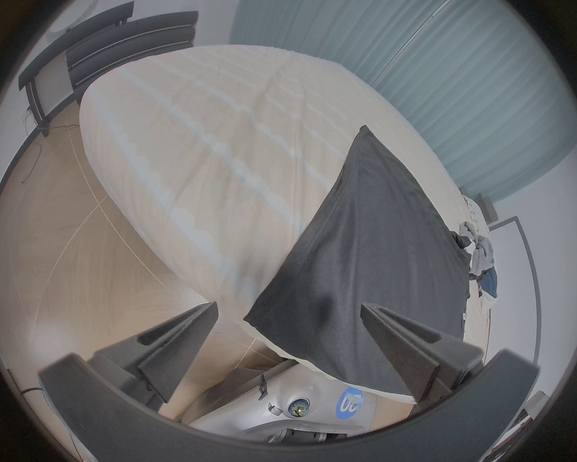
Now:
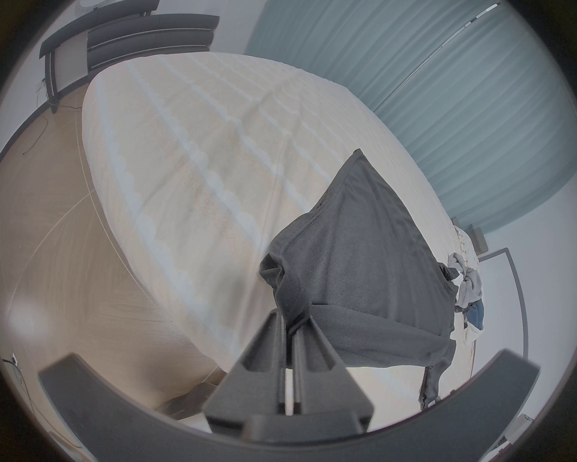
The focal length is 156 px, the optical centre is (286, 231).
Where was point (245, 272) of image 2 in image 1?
[284, 249]
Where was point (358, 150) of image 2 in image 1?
[364, 126]
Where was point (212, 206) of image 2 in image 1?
[243, 192]
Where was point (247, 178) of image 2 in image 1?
[270, 163]
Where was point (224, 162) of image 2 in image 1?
[245, 150]
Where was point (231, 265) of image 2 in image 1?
[271, 243]
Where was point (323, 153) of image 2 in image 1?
[333, 132]
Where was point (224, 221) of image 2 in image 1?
[257, 204]
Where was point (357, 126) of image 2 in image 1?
[359, 102]
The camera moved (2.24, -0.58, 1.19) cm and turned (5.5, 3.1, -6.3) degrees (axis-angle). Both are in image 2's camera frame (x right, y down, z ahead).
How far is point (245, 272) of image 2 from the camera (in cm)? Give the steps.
In image 1: (284, 249)
Lens distortion: small
Without the rotation = (284, 249) rotated by (-5.5, -3.1, 6.3) degrees = (273, 264)
Shift in x = 273 − 245 = 28 px
Pixels from centre = 273 − 286 = -13 px
Depth = (focal length × move right − pixels from centre × move ahead) / shift = (156 × 2.24 − (-13) × 1.19) / 28 = (349.44 − (-15.47)) / 28 = 364.91 / 28 = 13.0 cm
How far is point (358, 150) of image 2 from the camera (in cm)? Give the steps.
In image 1: (364, 126)
Lens distortion: too large to triangulate
Estimated depth ≈ 32.3 cm
